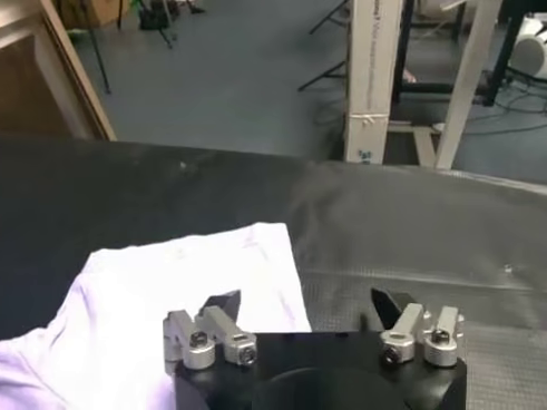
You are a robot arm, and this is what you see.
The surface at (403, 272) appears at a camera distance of 24.9 centimeters.
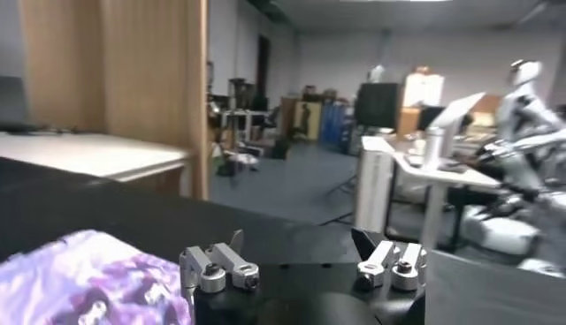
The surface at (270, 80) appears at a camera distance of 775.6 centimeters.
